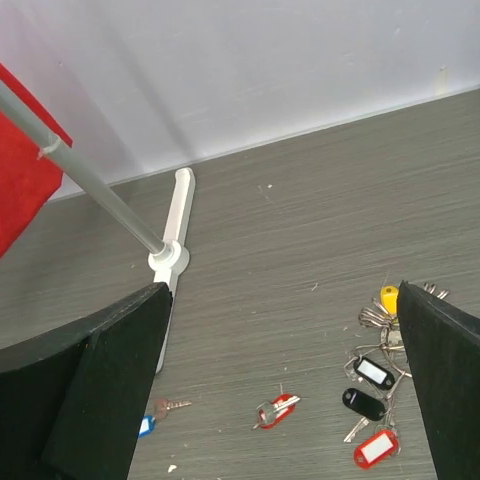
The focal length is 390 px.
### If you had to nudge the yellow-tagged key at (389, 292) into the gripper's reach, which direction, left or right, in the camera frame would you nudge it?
Left.

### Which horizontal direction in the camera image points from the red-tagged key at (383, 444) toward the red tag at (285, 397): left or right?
Left.

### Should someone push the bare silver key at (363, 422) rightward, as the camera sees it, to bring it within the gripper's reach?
No.

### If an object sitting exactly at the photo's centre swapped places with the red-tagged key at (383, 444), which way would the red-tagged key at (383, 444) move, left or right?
Left.

